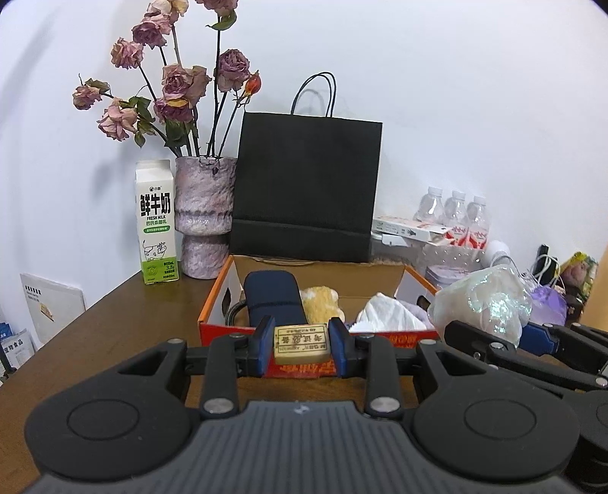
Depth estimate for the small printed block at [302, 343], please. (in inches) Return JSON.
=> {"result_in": 5.0}
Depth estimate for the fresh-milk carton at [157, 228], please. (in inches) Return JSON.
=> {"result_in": 18.8}
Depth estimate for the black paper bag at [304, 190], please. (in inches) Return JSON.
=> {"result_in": 19.5}
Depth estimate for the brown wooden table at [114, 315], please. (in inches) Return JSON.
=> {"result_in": 14.7}
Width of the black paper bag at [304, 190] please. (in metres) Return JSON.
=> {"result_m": 0.253}
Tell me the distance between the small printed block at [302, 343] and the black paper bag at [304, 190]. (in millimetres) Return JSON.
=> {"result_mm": 398}
